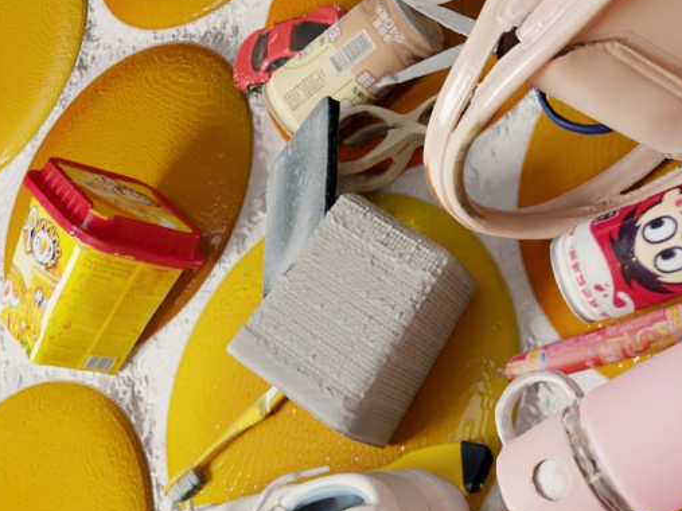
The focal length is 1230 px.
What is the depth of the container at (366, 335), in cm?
70.5
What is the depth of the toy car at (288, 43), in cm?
89.2
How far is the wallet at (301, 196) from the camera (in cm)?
79.2
